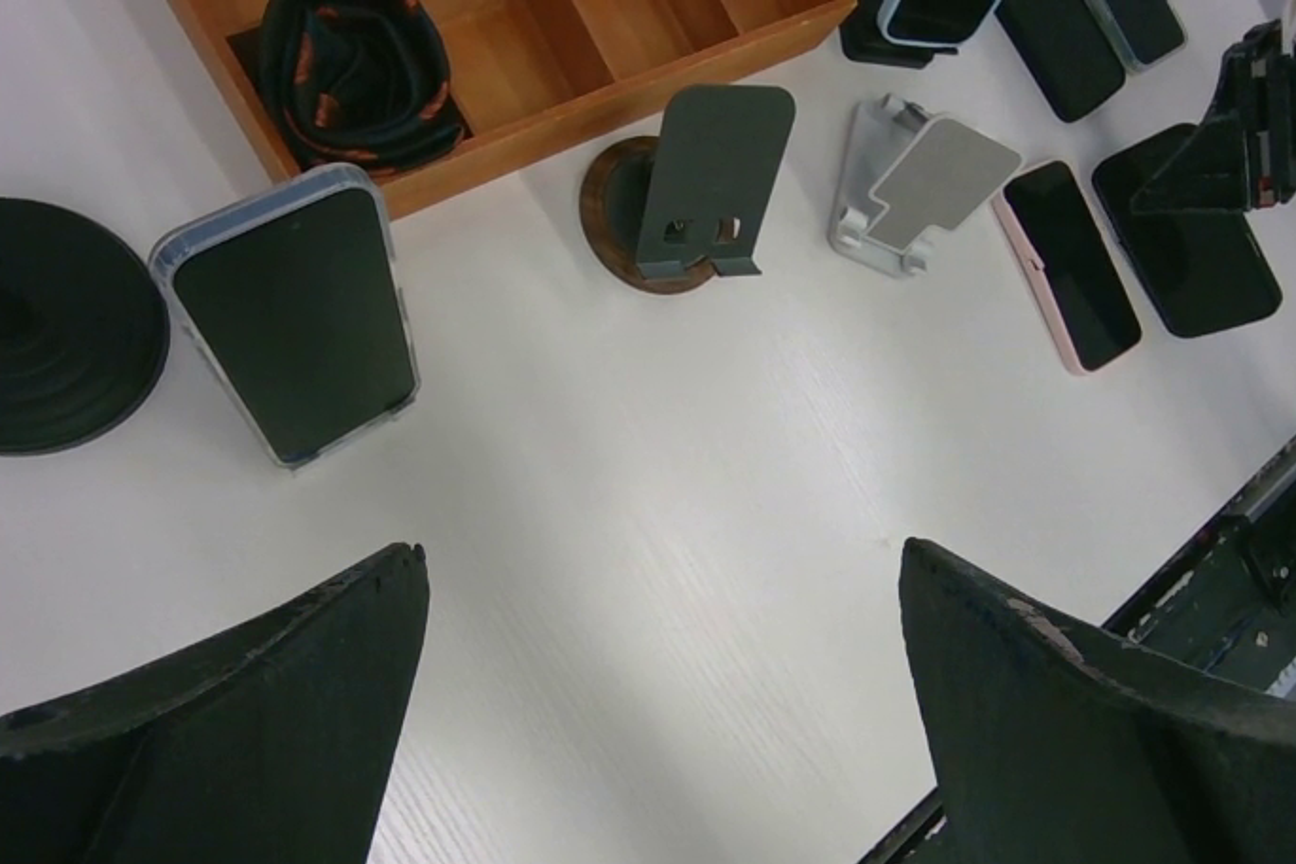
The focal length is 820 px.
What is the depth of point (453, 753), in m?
0.40
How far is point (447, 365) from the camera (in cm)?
42.2
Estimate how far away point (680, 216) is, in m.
0.41
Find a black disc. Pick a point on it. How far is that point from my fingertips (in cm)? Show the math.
Where the fingertips would meet: pixel (658, 559), depth ~ 14.9 cm
Black disc: pixel (23, 396), depth ~ 34.3 cm
Ahead = object depth - fingertip depth = 34.3 - 14.9 = 19.4 cm
Right of the fingertips ~ -27.2 cm
Down from the fingertips ~ -4.4 cm
Total distance = sqrt(ahead**2 + right**2 + down**2) = sqrt(19.4**2 + (-27.2)**2 + (-4.4)**2) = 33.7 cm
